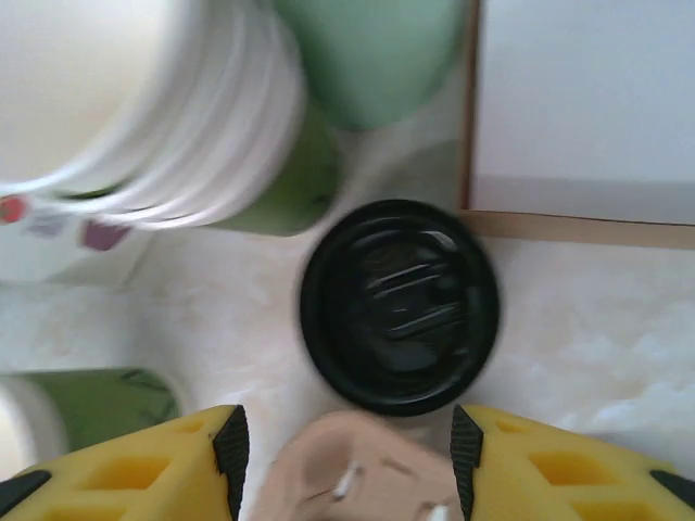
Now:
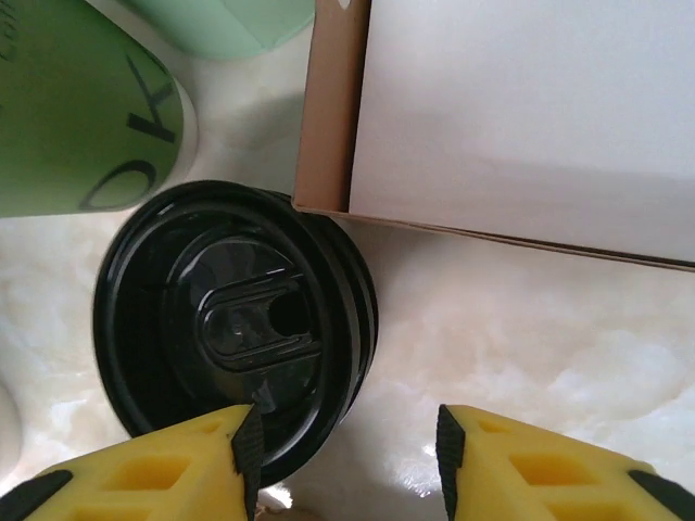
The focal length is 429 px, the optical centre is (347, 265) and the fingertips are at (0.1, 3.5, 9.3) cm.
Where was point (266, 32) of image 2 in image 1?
[396, 109]
